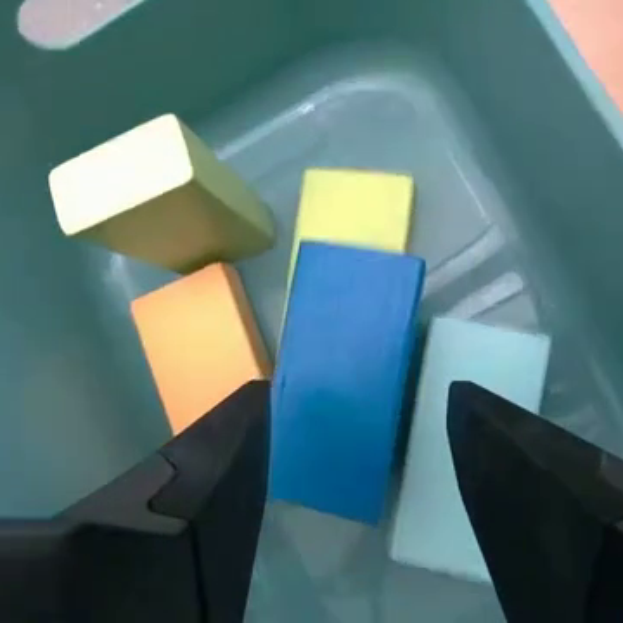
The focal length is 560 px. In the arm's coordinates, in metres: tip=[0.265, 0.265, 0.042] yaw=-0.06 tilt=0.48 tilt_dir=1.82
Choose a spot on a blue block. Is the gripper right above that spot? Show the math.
Blue block: at (348, 334)
Where the gripper would land: (363, 409)
Gap right in the picture ≈ -0.003 m
Gap up in the picture ≈ 0.017 m
Picture right, in the arm's axes = (cos(yaw), sin(yaw)) = (cos(-0.06), sin(-0.06)) = (0.998, -0.060)
Picture up, in the arm's axes = (-sin(yaw), cos(yaw)) = (0.060, 0.998)
Move = gap right × picture right + gap up × picture up = -0.003 × (0.998, -0.060) + 0.017 × (0.060, 0.998) = (-0.002, 0.017) m
Goal = tip + move = (0.265, 0.265) + (-0.002, 0.017) = (0.263, 0.282) m
Distance to move = √((-0.002)² + 0.017²) = 0.017 m
Lined up (within 0.02 m)? 0.017 < 0.02, so yes
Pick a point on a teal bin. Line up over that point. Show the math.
Teal bin: at (442, 89)
Where the gripper would land: (363, 409)
Gap right in the picture ≈ 0.022 m
Gap up in the picture ≈ 0.085 m
Picture right, in the arm's axes = (cos(yaw), sin(yaw)) = (cos(-0.06), sin(-0.06)) = (0.998, -0.060)
Picture up, in the arm's axes = (-sin(yaw), cos(yaw)) = (0.060, 0.998)
Move = gap right × picture right + gap up × picture up = 0.022 × (0.998, -0.060) + 0.085 × (0.060, 0.998) = (0.027, 0.084) m
Goal = tip + move = (0.265, 0.265) + (0.027, 0.084) = (0.292, 0.349) m
Distance to move = √(0.027² + 0.084²) = 0.088 m
Lined up already (within 0.02 m)? 0.088 ≥ 0.02, so no
